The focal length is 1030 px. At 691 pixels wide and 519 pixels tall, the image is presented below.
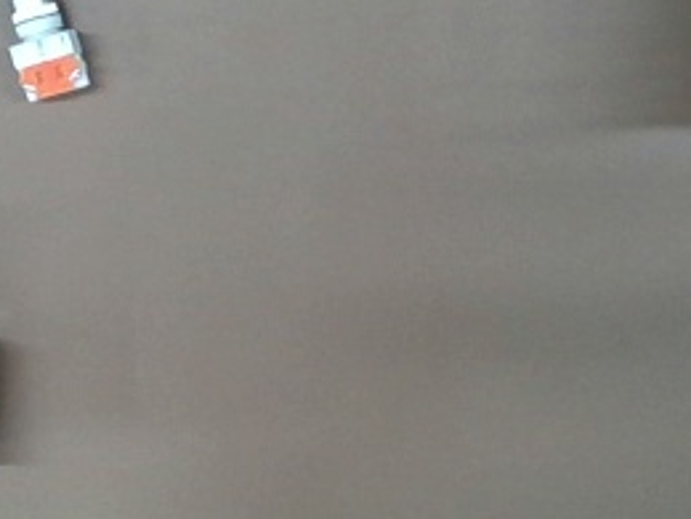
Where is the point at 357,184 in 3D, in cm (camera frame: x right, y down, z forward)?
(0.6, -4.6, 63.9)

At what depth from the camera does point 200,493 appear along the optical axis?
67.6 cm

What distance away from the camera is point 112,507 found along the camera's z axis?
0.674 metres

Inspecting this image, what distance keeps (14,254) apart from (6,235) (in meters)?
0.013

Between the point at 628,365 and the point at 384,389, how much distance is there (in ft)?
0.505

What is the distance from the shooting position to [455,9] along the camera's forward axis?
2.035 feet

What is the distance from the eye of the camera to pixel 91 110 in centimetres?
61.6

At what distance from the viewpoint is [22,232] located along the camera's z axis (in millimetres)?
629

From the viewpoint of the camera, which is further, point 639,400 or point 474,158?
point 639,400

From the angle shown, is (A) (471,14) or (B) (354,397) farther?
(B) (354,397)

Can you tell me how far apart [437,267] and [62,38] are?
0.877 feet

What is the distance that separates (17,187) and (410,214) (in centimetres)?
24.5

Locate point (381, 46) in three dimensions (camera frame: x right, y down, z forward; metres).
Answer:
(0.021, -0.128, 0.621)

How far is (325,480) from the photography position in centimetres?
68.0

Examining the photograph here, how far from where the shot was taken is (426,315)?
0.660 m

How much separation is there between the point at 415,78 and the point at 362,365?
0.183 meters

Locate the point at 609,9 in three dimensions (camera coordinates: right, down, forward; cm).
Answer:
(15.6, -14.9, 62.7)

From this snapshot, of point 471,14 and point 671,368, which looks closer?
point 471,14

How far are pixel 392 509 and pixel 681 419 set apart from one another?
19.3cm

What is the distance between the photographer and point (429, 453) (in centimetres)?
68.1

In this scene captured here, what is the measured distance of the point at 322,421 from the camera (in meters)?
0.671
